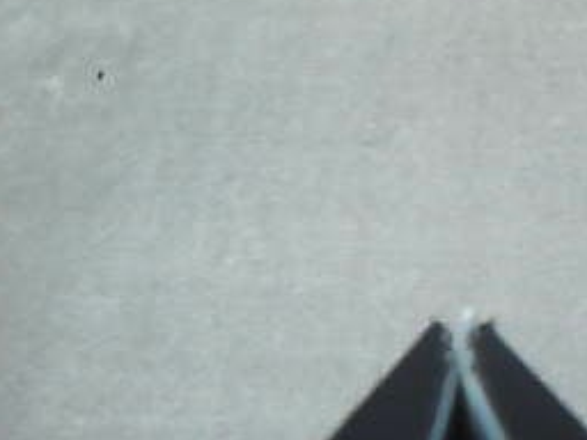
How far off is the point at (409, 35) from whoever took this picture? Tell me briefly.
Approximately 51.3 cm.
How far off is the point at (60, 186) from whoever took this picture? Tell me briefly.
Approximately 50.4 cm.
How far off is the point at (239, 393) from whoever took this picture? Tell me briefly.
Approximately 44.2 cm.
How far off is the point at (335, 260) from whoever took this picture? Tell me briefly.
Approximately 46.2 cm.
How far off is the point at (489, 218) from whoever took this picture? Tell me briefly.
Approximately 45.8 cm.
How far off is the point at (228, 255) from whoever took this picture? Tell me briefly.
Approximately 47.2 cm.
